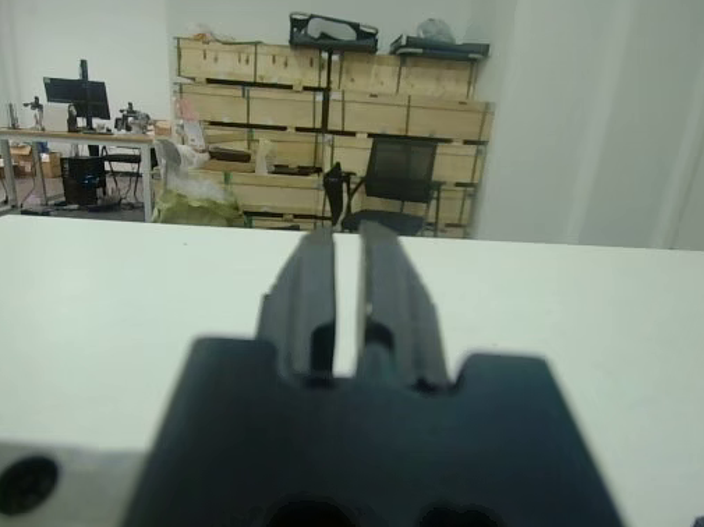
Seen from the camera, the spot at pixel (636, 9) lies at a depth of 2.19 metres.
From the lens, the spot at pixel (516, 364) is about 0.06 metres away.
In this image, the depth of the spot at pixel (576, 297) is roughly 0.48 metres.
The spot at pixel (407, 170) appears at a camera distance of 2.41 metres.
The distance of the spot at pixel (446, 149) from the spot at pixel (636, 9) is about 1.18 metres.
